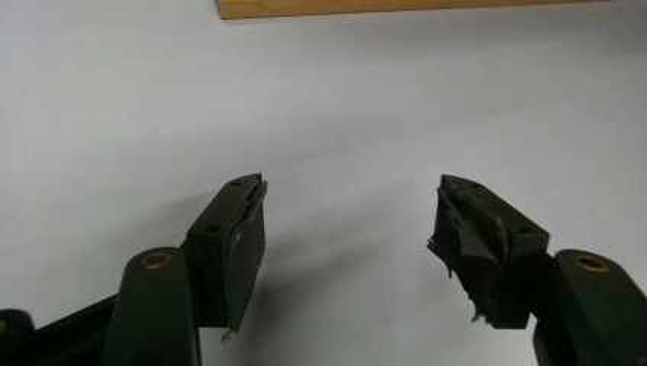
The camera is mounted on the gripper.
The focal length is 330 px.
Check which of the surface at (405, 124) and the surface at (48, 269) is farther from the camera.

the surface at (405, 124)

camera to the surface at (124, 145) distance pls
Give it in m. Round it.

0.12 meters

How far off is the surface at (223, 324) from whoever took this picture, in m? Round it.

0.07 meters

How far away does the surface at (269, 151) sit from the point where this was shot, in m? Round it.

0.14 meters

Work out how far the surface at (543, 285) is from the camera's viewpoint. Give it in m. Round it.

0.07 meters

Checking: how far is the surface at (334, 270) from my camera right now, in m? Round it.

0.12 meters

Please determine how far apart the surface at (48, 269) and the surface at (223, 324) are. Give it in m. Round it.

0.07 meters

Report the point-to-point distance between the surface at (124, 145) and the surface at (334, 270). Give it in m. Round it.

0.09 meters

